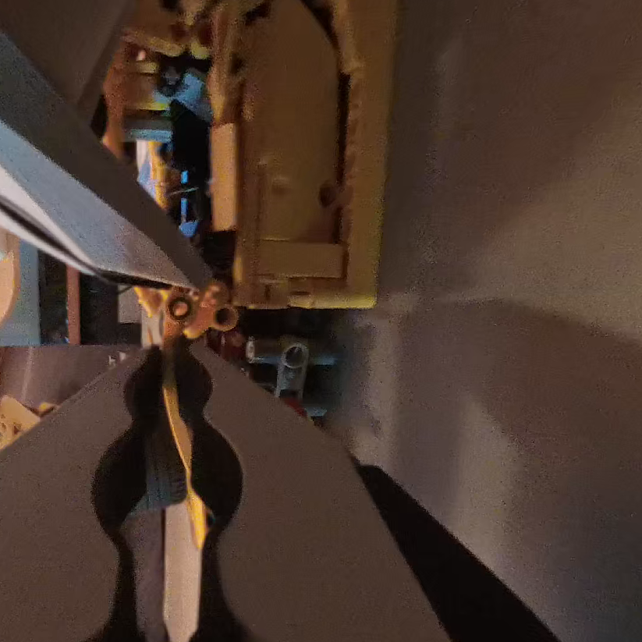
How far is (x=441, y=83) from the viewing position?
0.481ft

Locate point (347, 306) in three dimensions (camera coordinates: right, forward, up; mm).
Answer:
(4, 168, 2)

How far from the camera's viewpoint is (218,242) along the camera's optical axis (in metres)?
0.163

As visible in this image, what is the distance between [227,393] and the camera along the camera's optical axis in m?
0.111

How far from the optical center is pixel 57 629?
6.2 centimetres

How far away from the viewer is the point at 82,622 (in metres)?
0.063

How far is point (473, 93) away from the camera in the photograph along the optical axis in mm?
136

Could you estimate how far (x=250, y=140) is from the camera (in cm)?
15.3

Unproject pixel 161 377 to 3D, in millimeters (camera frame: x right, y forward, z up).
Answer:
(-34, 126, -12)

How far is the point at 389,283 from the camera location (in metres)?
0.162

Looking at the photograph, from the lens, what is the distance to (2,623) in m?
0.061
